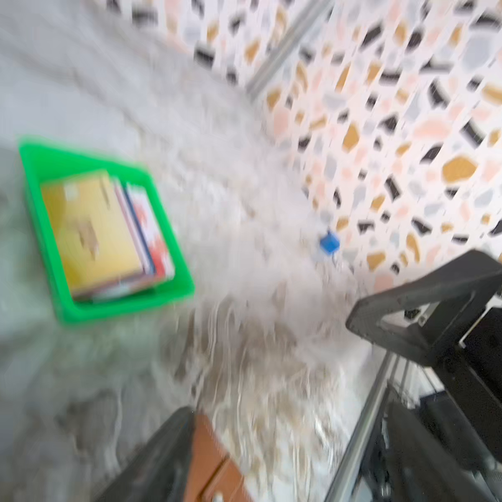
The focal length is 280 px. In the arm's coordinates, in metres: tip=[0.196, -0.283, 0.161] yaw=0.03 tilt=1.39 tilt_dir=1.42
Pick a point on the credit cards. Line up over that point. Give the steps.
Credit cards: pixel (96, 230)
Where the gripper would land: (99, 499)
Gap right in the picture ≈ -0.085 m
Gap up in the picture ≈ 0.140 m
Picture right, in the arm's axes = (cos(yaw), sin(yaw)) = (cos(0.03), sin(0.03)) = (1.000, 0.030)
Picture up, in the arm's axes = (-sin(yaw), cos(yaw)) = (-0.030, 1.000)
Move = gap right × picture right + gap up × picture up = -0.085 × (1.000, 0.030) + 0.140 × (-0.030, 1.000) = (-0.089, 0.137) m
Target = tip + move = (0.196, -0.283) + (-0.089, 0.137) = (0.107, -0.146) m
Length of the move = √((-0.089)² + 0.137²) = 0.163 m
Already lined up (within 0.02 m)? 0.163 ≥ 0.02, so no
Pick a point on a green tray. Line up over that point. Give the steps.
Green tray: pixel (110, 311)
Where the gripper would land: (99, 499)
Gap right in the picture ≈ -0.047 m, after correcting for the viewing angle (in raw pixels, the point is right of the landing spot)
Gap up in the picture ≈ 0.092 m
Picture right, in the arm's axes = (cos(yaw), sin(yaw)) = (cos(0.03), sin(0.03)) = (1.000, 0.030)
Picture up, in the arm's axes = (-sin(yaw), cos(yaw)) = (-0.030, 1.000)
Move = gap right × picture right + gap up × picture up = -0.047 × (1.000, 0.030) + 0.092 × (-0.030, 1.000) = (-0.050, 0.091) m
Target = tip + move = (0.196, -0.283) + (-0.050, 0.091) = (0.146, -0.192) m
Length of the move = √((-0.050)² + 0.091²) = 0.104 m
Already lined up (within 0.02 m)? 0.104 ≥ 0.02, so no
